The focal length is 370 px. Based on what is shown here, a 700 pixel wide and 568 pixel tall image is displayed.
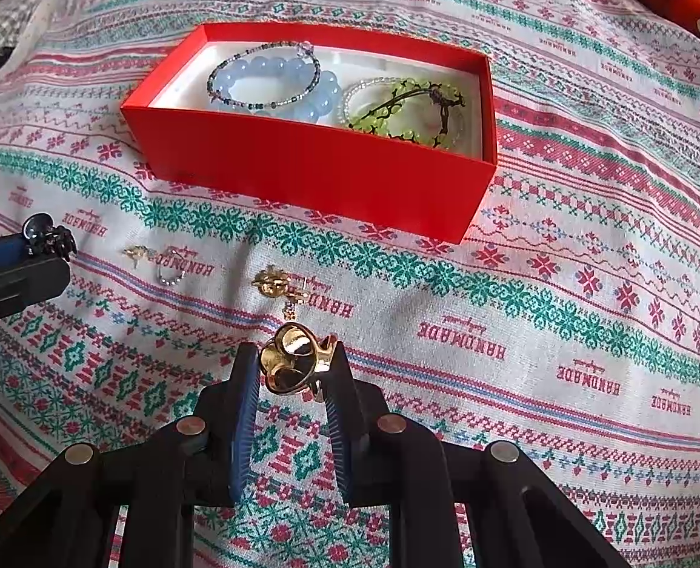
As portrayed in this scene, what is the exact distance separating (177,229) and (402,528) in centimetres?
18.1

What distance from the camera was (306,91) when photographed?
0.557 ft

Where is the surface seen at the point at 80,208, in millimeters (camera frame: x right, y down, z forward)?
(-162, -45, 180)

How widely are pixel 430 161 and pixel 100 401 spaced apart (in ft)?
0.588

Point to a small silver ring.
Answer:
[173,280]

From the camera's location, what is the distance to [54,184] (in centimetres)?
17.7

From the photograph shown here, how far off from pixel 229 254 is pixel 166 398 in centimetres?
7.6

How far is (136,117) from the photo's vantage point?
153 millimetres

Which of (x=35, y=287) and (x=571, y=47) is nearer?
(x=35, y=287)

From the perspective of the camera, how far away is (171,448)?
0.068m

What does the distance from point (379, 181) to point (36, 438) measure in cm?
20.4

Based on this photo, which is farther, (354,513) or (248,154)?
(248,154)

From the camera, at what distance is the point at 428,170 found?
14.6 cm

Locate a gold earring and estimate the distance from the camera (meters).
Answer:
(277,284), 0.168 meters

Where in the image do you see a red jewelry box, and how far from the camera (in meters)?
(304, 166), 0.163 meters

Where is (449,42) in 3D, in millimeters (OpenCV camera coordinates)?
(88, -190, 247)

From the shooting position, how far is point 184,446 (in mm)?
69

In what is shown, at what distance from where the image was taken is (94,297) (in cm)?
15.9

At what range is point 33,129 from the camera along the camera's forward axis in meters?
0.190

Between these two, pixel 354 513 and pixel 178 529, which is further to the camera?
pixel 354 513
